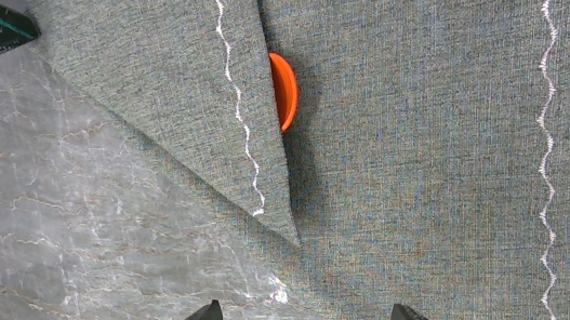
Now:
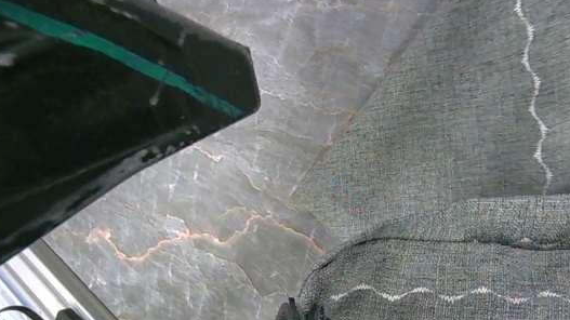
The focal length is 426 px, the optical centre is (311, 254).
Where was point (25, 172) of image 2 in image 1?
moved
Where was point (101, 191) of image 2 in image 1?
moved
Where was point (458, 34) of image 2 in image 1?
out of view
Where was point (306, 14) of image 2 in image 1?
out of view
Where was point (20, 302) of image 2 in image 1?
out of view
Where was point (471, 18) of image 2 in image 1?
out of view
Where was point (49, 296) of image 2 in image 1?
out of view
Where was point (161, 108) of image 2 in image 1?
moved
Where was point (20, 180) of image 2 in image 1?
moved
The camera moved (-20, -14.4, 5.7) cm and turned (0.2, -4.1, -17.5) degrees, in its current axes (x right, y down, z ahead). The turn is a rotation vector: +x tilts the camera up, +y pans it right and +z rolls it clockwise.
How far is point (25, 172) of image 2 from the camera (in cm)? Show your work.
In image 1: it moved, so can't triangulate
Depth by eye ≈ 6.6 cm
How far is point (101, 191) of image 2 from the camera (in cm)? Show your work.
In image 1: it moved, so can't triangulate
Depth by eye ≈ 7.4 cm
